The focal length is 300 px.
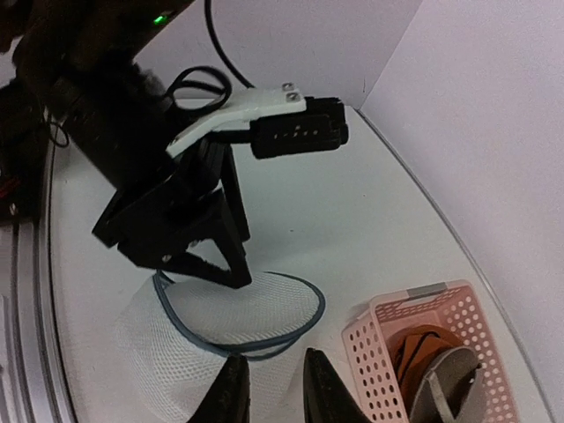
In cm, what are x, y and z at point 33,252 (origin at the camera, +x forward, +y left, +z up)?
(27.6, 28.5, -4.7)

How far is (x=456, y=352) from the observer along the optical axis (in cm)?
28.6

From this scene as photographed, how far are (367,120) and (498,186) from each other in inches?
16.38

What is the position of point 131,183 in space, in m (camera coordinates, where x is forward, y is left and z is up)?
(0.148, 0.077, 0.015)

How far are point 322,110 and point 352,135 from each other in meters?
0.571

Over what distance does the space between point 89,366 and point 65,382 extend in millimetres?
33

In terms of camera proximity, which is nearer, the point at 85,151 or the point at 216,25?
the point at 85,151

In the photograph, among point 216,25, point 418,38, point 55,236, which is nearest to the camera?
point 55,236

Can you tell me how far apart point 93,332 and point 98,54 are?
28.4 centimetres

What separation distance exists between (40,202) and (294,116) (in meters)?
0.357

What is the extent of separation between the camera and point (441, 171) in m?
0.643

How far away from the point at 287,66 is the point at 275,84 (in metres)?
0.053

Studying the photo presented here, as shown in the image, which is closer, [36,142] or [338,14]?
[36,142]

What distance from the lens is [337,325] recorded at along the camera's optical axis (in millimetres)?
367

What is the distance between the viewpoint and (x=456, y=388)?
0.903ft

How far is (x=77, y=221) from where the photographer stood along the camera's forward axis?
1.090 feet

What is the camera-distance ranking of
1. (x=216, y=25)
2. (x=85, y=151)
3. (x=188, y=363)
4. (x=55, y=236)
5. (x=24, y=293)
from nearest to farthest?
(x=85, y=151) → (x=188, y=363) → (x=24, y=293) → (x=55, y=236) → (x=216, y=25)

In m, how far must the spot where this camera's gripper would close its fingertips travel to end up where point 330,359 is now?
0.279

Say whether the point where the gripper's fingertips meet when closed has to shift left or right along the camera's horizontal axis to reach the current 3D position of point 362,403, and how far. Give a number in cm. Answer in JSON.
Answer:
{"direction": "right", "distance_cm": 10.2}

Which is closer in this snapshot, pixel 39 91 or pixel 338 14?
pixel 39 91

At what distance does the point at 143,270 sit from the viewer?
12.94 inches

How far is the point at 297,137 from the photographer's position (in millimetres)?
154

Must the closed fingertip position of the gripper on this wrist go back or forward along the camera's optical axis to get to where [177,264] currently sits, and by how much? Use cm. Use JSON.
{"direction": "forward", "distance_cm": 8.2}

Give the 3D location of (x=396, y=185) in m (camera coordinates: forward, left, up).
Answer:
(0.612, -0.257, 0.057)

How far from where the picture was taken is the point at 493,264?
1.789ft

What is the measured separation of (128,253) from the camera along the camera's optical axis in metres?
0.154

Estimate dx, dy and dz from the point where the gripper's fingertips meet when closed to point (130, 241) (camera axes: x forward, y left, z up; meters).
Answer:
(0.053, 0.077, 0.036)
